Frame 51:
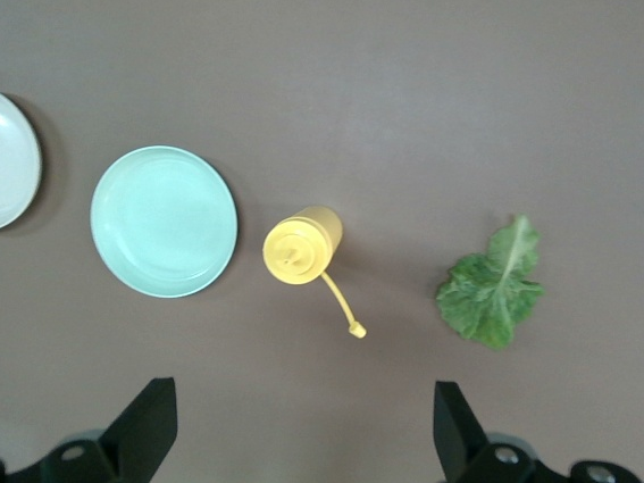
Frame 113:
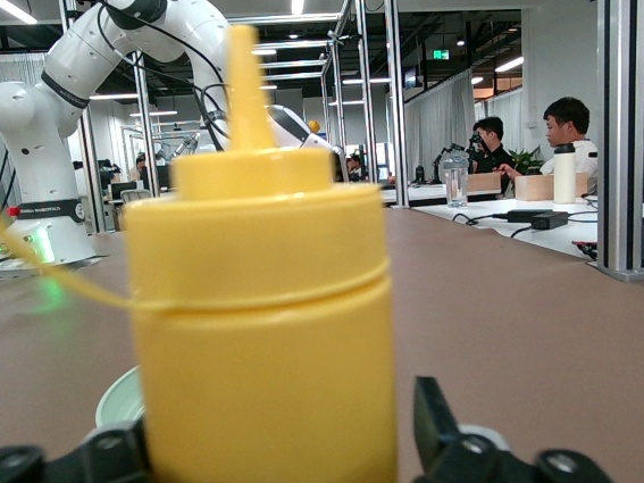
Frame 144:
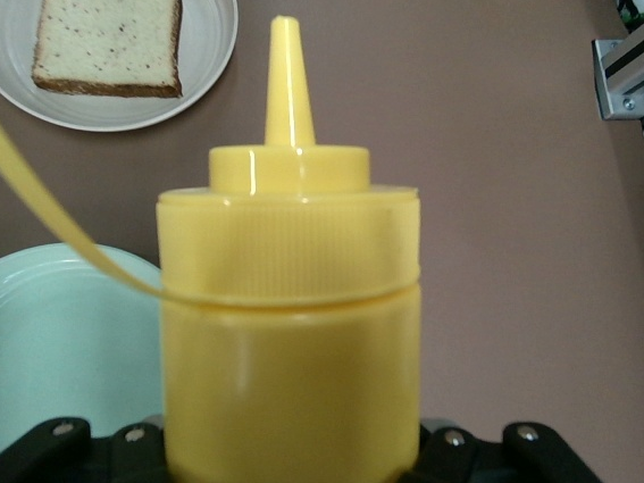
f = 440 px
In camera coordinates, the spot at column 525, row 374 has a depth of 14.0 in.
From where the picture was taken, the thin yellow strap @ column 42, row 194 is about 13.2 in away.
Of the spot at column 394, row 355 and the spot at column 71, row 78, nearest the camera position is the spot at column 394, row 355.
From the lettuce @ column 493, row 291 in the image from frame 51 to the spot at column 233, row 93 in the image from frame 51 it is 16.3 in.
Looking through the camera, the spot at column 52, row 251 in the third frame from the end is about 25.0 in away.
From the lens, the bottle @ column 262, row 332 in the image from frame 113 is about 3.1 in away.
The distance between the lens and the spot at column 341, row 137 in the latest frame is 14.7 in.
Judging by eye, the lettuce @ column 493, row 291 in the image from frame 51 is 21.2 in from the camera.
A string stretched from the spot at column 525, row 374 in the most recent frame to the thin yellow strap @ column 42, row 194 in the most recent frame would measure 15.9 in.
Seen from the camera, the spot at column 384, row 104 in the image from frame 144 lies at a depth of 15.1 in.
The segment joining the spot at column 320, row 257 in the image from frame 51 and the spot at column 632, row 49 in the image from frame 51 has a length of 17.4 in.
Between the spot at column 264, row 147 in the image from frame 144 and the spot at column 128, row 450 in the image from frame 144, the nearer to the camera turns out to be the spot at column 264, row 147 in the image from frame 144.
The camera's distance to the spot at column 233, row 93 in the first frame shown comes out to 22.2 in.
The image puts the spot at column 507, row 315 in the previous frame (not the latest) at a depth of 18.5 in.
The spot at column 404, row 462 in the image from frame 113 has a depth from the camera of 9.9 in.
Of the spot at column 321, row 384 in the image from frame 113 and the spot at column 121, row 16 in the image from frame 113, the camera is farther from the spot at column 121, row 16 in the image from frame 113.
